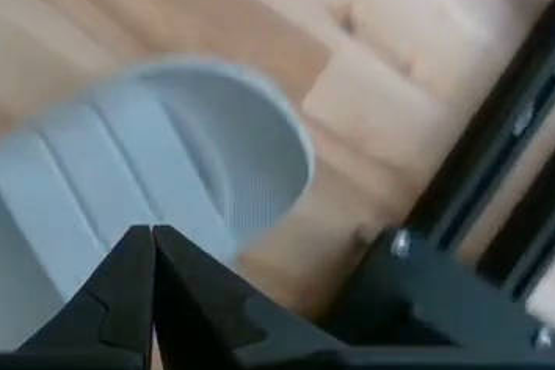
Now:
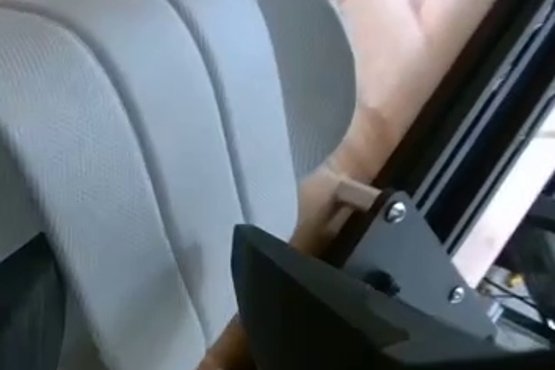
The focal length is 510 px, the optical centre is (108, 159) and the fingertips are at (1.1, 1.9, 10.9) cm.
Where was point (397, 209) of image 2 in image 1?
[398, 245]
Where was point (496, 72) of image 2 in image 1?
[510, 115]
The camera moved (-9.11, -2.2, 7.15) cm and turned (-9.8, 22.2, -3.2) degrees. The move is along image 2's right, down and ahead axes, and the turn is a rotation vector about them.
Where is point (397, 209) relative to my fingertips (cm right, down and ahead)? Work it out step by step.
Same point in image 1: (398, 245)
Lens distortion: small
Corrected for the turn = (398, 245) rotated by (9.8, -22.2, 3.2) degrees = (170, 160)
Disparity in x = 170 − 397 = -227 px
Pixels from centre = 170 − 108 = 62 px
Depth = (focal length × move right − pixels from centre × move ahead) ÷ disparity = (510 × (-9.11) − 62 × 7.15) ÷ (-227) = (-4646.1 − 443.3) ÷ (-227) = -5089.4 ÷ (-227) = 22.4 cm
Right of the camera = (x − centre x) × depth ÷ focal length = (397 − 108) × 22.4 ÷ 510 = 12.7 cm
Down from the camera = (y − centre y) × depth ÷ focal length = (209 − 159) × 22.4 ÷ 510 = 2.2 cm
From the fingertips = (right, down, depth) − fingertips = (12.7, 2.2, 22.4) − (1.1, 1.9, 10.9) = (11.6, 0.3, 11.5) cm
Between the fingers? no
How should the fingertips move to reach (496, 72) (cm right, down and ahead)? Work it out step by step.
Same point in image 1: (510, 115)
Lens distortion: small
Corrected for the turn = (510, 115) rotated by (9.8, -22.2, 3.2) degrees = (263, 55)
Disparity in x = 263 − 496 = -233 px
Pixels from centre = 263 − 108 = 155 px
Depth = (focal length × move right − pixels from centre × move ahead) ÷ disparity = (510 × (-9.11) − 155 × 7.15) ÷ (-233) = (-4646.1 − 1108.25) ÷ (-233) = -5754.35 ÷ (-233) = 24.7 cm
Right of the camera ≈ 19.0 cm
Down from the camera ≈ -4.3 cm
From the fingertips = (right, down, depth) − fingertips = (19.0, -4.3, 24.7) − (1.1, 1.9, 10.9) = (17.9, -6.2, 13.8) cm
Between the fingers? no
